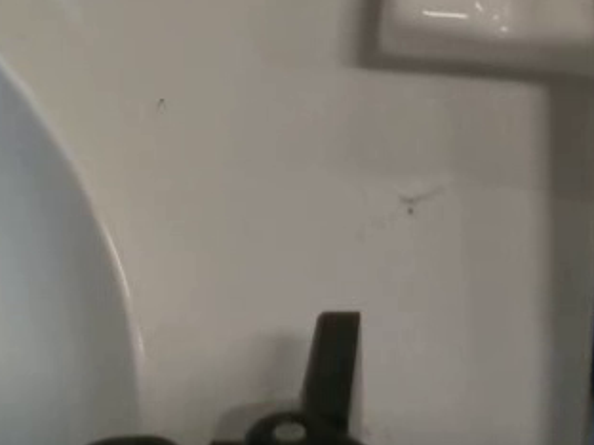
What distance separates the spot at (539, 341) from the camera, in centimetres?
The depth is 21.4 centimetres.
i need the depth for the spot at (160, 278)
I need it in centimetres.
Its depth is about 21.8 centimetres.
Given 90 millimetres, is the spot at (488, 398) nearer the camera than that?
Nope.
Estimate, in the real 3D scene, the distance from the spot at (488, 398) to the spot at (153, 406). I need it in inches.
Close to 2.4 inches.
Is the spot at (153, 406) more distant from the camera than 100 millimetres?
Yep.
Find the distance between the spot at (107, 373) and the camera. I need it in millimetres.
The spot at (107, 373) sits about 205 millimetres away.
